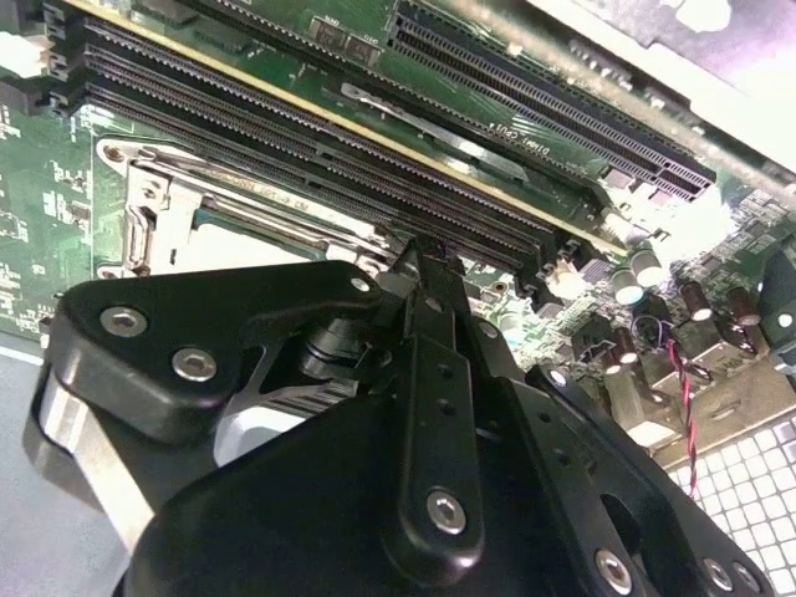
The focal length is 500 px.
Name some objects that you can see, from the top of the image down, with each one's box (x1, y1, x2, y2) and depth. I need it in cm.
1. green computer motherboard: [0, 0, 796, 366]; 15.7 cm
2. black RAM slot: [389, 1, 715, 200]; 10.3 cm
3. black RAM slot: [86, 45, 540, 250]; 12.6 cm
4. black RAM slot: [87, 77, 526, 271]; 13.5 cm
5. cylindrical capacitor: [631, 249, 665, 289]; 14.9 cm
6. cylindrical capacitor: [611, 269, 643, 306]; 15.5 cm
7. cylindrical capacitor: [679, 281, 713, 322]; 15.9 cm
8. cylindrical capacitor: [726, 287, 761, 327]; 15.7 cm
9. cylindrical capacitor: [497, 311, 524, 343]; 17.6 cm
10. cylindrical capacitor: [613, 327, 638, 364]; 17.3 cm
11. red and black wire: [667, 338, 698, 497]; 15.5 cm
12. cylindrical capacitor: [602, 347, 622, 376]; 17.7 cm
13. perforated metal panel: [670, 413, 796, 597]; 15.4 cm

